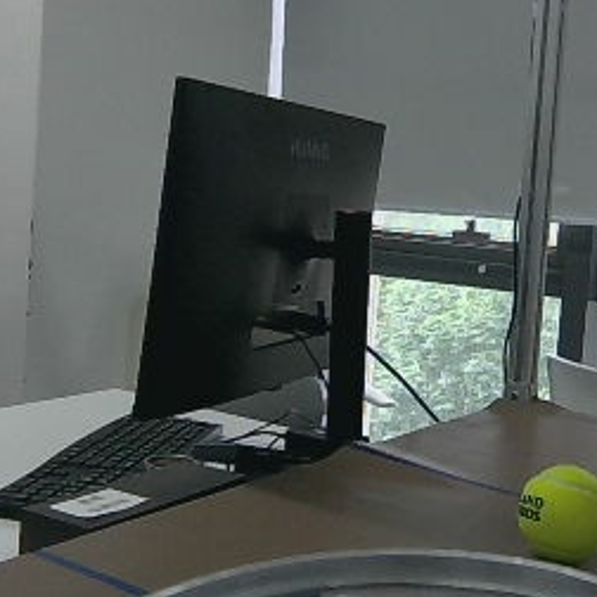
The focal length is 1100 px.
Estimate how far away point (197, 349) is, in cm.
105.9
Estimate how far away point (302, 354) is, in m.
1.264
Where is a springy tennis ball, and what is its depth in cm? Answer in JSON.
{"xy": [562, 505], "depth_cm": 78.0}
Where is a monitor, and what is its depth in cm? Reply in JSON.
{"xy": [268, 193], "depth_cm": 114.5}
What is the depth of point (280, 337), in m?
1.212
